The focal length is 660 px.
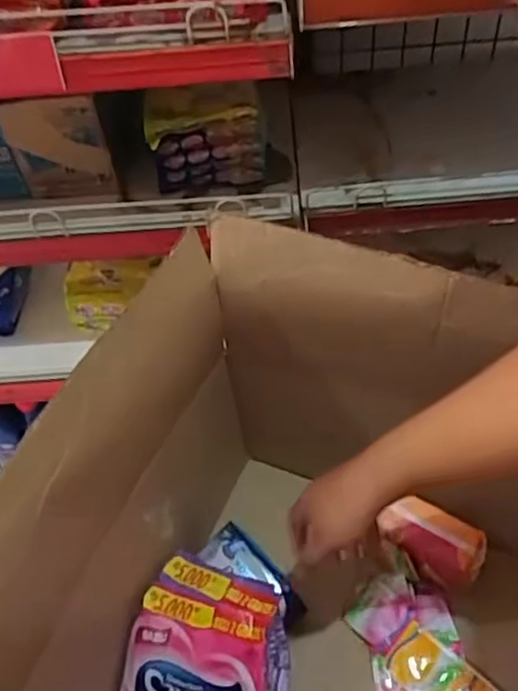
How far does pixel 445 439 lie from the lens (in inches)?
17.81

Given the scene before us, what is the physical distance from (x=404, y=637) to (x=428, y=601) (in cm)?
4.7

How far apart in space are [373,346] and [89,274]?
0.598m

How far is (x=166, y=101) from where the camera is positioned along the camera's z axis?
85.9 centimetres

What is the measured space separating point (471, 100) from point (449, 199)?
32.7cm

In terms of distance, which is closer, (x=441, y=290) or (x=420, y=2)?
(x=441, y=290)

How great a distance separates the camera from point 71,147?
0.828 metres

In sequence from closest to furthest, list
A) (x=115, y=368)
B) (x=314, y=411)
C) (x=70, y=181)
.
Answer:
1. (x=115, y=368)
2. (x=314, y=411)
3. (x=70, y=181)

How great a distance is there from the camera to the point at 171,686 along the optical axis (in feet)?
2.124

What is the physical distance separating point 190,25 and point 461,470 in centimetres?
48.5

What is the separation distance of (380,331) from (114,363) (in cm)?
22.1

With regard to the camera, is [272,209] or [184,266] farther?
[272,209]

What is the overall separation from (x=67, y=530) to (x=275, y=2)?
506 millimetres

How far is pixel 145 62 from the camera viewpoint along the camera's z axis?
66.0 centimetres

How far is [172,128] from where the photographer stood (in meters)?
0.822

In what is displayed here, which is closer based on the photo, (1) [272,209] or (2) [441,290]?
(2) [441,290]

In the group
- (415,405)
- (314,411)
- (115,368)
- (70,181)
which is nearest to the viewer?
(115,368)

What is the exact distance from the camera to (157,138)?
2.682ft

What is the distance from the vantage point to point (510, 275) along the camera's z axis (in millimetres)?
1066

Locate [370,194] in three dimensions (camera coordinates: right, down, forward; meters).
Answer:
(0.142, -0.191, 0.824)

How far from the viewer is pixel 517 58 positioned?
106.1cm

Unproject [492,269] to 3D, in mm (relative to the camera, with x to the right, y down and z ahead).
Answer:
(397, -129, 1108)

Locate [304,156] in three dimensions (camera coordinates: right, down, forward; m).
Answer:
(0.065, -0.269, 0.927)
